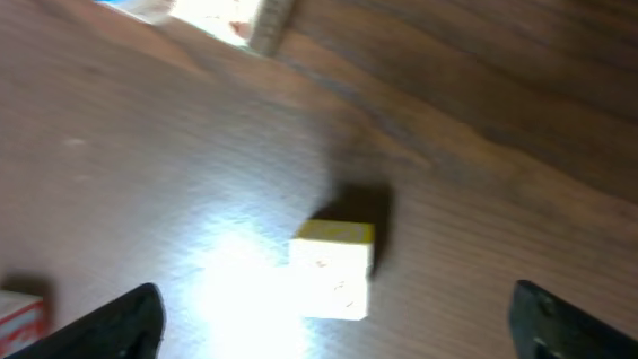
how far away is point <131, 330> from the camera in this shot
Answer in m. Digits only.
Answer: 0.083
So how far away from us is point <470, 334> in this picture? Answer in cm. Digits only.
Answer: 16.5
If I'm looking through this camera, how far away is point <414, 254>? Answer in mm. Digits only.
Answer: 164
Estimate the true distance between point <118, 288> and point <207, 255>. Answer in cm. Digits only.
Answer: 5.3
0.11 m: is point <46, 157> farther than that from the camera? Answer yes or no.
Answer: yes
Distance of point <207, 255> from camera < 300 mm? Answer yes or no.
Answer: yes
